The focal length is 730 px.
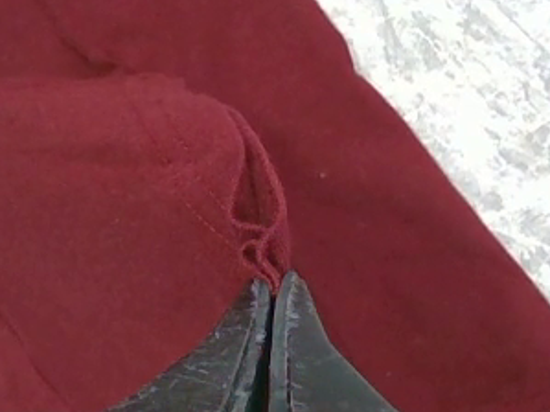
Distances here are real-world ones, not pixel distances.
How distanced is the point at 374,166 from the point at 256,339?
0.241 m

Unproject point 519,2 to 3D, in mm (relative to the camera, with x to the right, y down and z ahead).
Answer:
(125, -103, 363)

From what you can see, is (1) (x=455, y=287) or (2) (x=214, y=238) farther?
(1) (x=455, y=287)

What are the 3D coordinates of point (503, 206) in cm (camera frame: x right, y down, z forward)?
(11.2, 0.1, 35.3)

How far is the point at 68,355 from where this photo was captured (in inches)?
12.43

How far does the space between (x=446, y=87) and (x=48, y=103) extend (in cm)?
18.8

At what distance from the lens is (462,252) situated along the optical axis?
1.112ft

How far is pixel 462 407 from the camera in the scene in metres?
0.327

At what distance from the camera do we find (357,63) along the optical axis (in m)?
0.357

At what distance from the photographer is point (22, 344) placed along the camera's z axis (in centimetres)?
32.1

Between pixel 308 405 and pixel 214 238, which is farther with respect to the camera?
pixel 214 238

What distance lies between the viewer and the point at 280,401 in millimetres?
86

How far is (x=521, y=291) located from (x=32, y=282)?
22.2 cm

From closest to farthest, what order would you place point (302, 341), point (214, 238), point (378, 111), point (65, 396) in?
1. point (302, 341)
2. point (214, 238)
3. point (65, 396)
4. point (378, 111)

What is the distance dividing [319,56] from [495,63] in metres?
0.091

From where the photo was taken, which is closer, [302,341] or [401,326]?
[302,341]

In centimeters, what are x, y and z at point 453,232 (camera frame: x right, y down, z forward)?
(8.4, 1.3, 34.0)

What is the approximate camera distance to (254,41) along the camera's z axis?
0.346 meters

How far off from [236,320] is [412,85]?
0.860 feet

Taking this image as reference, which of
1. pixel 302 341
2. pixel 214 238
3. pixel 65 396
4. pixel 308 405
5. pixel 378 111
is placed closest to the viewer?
pixel 308 405

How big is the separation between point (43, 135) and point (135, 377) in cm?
11.1

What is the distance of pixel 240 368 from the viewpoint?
97 mm

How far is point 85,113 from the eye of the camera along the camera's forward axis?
0.310 meters
